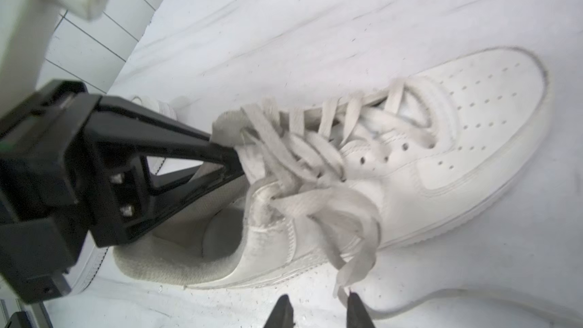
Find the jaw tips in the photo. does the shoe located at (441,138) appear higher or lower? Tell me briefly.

The shoe located at (441,138) is higher in the photo.

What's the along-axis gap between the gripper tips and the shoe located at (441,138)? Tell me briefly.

Around 6.8 cm to go.

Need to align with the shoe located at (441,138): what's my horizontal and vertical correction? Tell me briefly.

Approximately 7.2 cm right and 4.6 cm up.

